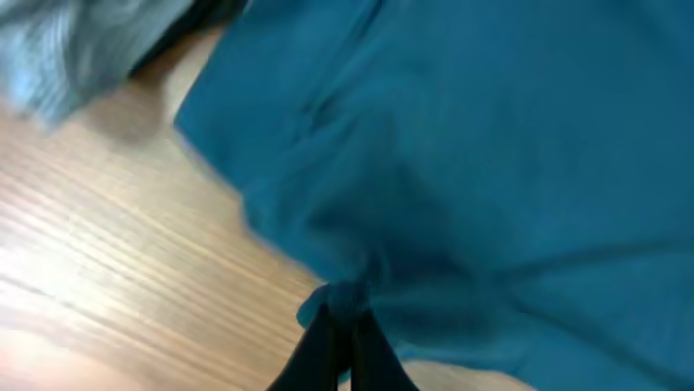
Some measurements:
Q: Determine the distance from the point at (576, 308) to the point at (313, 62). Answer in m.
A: Looks like 0.298 meters.
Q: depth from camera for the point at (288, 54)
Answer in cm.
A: I'd say 23.1 centimeters.
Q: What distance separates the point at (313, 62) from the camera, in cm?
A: Roughly 23.4 centimeters.
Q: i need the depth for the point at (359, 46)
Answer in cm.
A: Its depth is about 23.8 centimeters.
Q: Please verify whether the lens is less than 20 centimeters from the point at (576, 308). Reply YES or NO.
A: NO.
